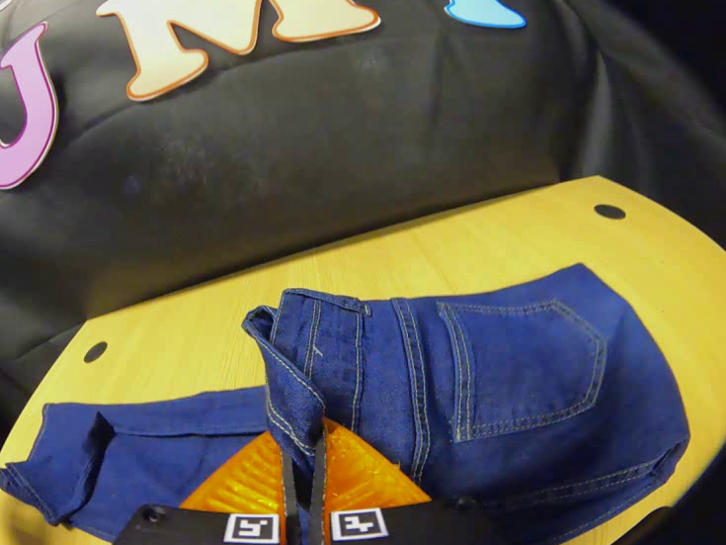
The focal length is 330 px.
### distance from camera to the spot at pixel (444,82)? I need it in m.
0.37 m

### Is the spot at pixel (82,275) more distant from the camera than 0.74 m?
Nope

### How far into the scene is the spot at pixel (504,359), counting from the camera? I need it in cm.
19 cm

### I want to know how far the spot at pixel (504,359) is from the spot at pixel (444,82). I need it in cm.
42 cm

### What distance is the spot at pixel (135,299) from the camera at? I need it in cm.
46 cm

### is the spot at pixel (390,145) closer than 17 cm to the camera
Nope

